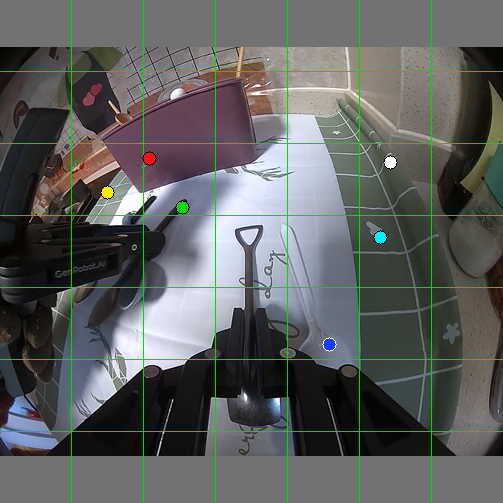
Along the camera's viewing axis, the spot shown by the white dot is 147 millimeters out.
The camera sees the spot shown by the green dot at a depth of 210 millimeters.
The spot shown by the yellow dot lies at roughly 292 millimeters from the camera.
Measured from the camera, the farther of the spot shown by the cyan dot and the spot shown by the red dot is the spot shown by the red dot.
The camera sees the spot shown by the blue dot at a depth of 107 millimeters.
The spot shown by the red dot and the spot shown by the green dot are 85 millimeters apart.
